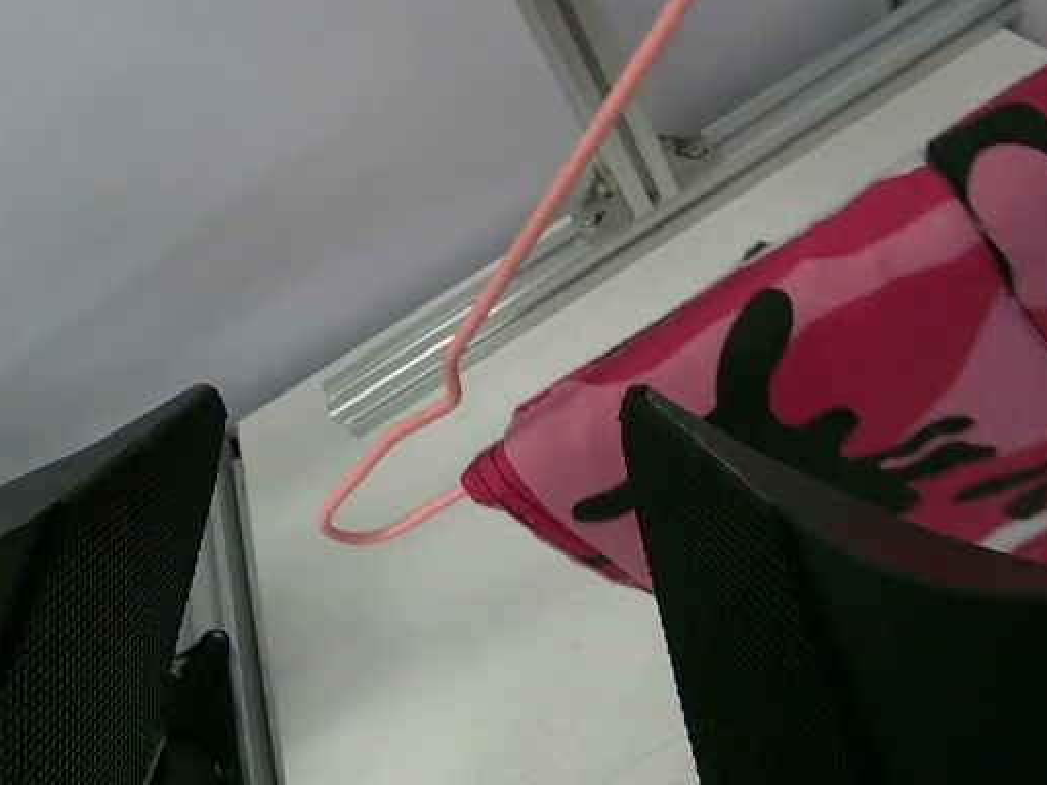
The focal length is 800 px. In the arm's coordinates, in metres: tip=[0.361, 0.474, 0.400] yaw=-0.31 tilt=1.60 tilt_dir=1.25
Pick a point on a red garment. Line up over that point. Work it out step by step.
Red garment: pixel (888, 353)
Where the gripper would land: (781, 761)
Gap right in the image ≈ 0.088 m
Gap up in the image ≈ 0.050 m
Image right, in the arm's axes = (cos(yaw), sin(yaw)) = (cos(-0.31), sin(-0.31)) = (0.952, -0.305)
Image up, in the arm's axes = (-sin(yaw), cos(yaw)) = (0.305, 0.952)
Move = gap right × image right + gap up × image up = 0.088 × (0.952, -0.305) + 0.050 × (0.305, 0.952) = (0.099, 0.021) m
Goal = tip + move = (0.361, 0.474) + (0.099, 0.021) = (0.460, 0.495) m
Length of the move = √(0.099² + 0.021²) = 0.101 m
Lined up to begin with (within 0.02 m)? 0.101 ≥ 0.02, so no
